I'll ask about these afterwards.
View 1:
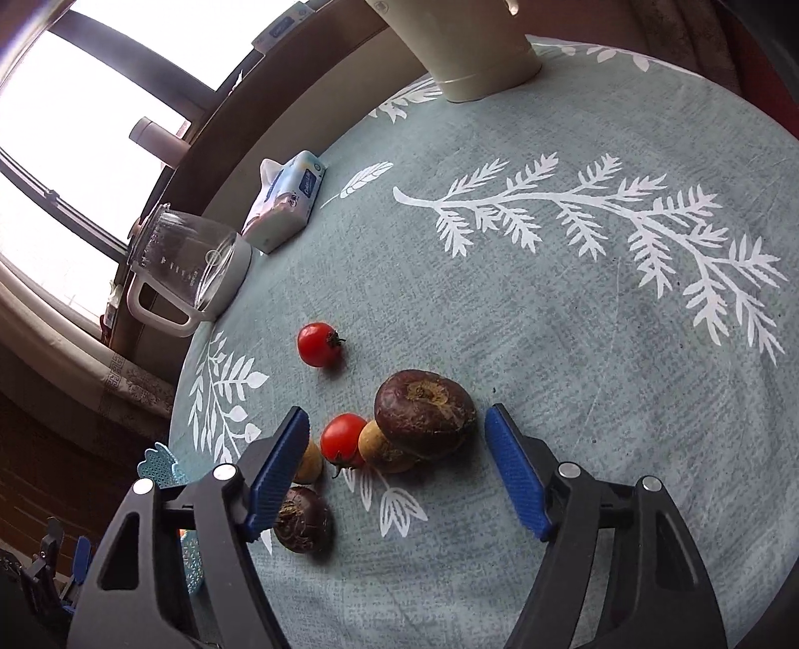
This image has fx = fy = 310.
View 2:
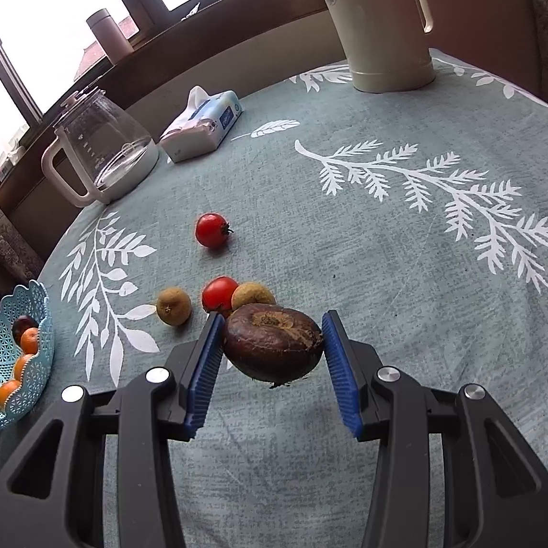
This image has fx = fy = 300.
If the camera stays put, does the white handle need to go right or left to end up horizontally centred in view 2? left
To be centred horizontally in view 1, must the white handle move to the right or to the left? right
